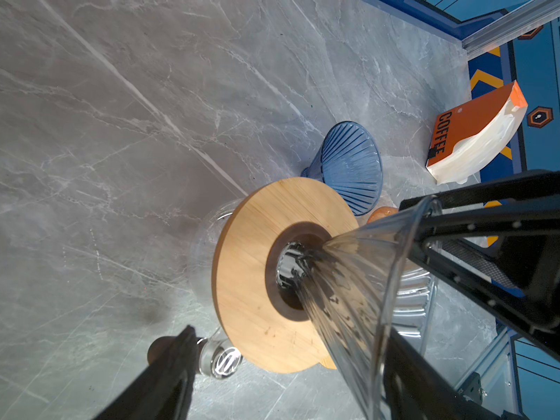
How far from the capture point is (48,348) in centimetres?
18.9

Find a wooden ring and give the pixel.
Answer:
(252,290)

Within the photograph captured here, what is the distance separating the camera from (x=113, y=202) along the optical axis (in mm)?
211

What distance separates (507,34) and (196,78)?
761mm

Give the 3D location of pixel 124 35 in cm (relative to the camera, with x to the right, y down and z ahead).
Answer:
(-14.1, -14.9, 21.8)

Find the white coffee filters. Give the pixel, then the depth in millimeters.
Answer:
(478, 145), 398 millimeters

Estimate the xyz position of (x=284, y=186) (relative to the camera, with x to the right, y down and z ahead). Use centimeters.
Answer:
(0.3, -1.5, 15.3)

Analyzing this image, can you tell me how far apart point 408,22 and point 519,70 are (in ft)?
1.15

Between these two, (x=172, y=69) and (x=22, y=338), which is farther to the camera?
(x=172, y=69)

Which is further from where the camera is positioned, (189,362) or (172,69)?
(172,69)

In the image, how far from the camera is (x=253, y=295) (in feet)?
0.46

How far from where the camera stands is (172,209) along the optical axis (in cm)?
23.3

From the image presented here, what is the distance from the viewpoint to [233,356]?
0.15m

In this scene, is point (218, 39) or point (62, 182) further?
point (218, 39)

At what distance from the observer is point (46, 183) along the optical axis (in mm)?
191

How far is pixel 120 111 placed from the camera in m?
0.21

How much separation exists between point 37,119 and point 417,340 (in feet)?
1.00

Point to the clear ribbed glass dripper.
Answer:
(355, 277)

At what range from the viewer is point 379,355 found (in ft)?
0.28

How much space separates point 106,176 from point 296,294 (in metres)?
0.19
